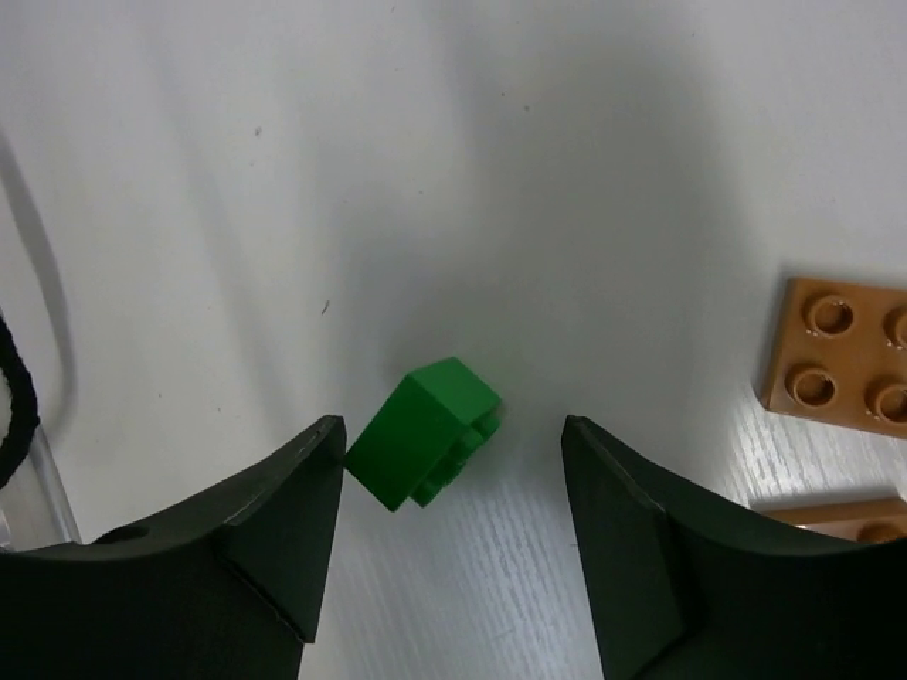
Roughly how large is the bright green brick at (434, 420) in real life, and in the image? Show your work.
Real size ≈ 4.1 cm
Edges: (372, 492), (474, 376)
Size in the image = sqrt((474 - 372)^2 + (492 - 376)^2) = 154 px
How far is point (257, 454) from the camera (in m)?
0.19
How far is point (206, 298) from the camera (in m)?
0.19
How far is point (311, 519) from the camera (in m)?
0.11
